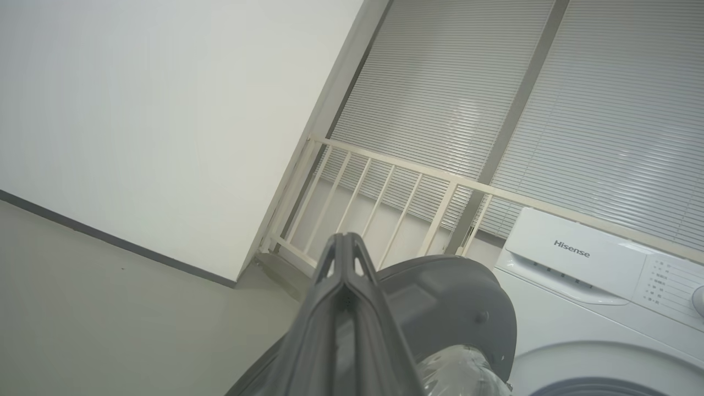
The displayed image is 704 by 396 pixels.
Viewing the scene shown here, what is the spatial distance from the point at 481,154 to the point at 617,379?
1321mm

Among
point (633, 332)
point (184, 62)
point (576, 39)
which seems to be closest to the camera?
point (633, 332)

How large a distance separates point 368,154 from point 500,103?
83.3cm

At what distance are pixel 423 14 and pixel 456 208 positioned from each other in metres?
1.463

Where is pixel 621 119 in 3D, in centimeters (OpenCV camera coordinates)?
(135.0, -47.9, 130.4)

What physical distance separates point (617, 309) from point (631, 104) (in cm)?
150.1

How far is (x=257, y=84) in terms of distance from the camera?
4.142 feet

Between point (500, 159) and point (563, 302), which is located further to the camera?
point (500, 159)

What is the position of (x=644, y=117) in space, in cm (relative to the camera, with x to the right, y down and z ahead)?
(143.8, -47.5, 126.3)

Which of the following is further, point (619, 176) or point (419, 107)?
point (419, 107)

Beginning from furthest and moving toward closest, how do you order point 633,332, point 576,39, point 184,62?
point 576,39
point 184,62
point 633,332

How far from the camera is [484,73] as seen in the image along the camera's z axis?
1.633 m

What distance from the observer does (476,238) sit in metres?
1.455

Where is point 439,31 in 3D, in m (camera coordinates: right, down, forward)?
(0.586, -1.253, 1.817)

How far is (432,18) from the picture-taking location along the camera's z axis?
1858mm

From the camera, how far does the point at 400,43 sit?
191.5cm

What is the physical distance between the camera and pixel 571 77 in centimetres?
143.6

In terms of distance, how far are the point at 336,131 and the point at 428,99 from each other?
0.663 metres

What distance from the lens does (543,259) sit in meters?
0.481

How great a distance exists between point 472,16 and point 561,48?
1.975 ft

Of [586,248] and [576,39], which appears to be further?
[576,39]

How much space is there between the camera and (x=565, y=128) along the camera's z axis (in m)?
1.399

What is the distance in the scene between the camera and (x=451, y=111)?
65.41 inches
